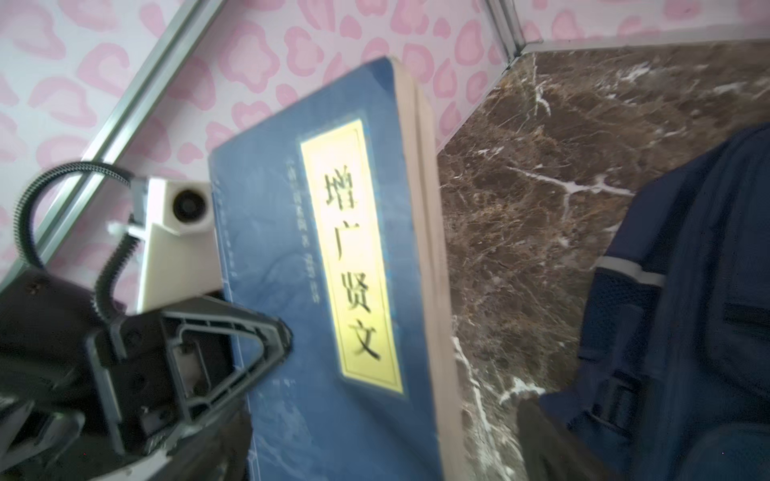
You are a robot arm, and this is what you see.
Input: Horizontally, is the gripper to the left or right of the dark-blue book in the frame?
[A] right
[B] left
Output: [A] right
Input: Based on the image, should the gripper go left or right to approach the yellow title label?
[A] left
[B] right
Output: [A] left
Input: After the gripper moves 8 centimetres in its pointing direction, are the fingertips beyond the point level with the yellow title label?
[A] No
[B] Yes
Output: [B] Yes
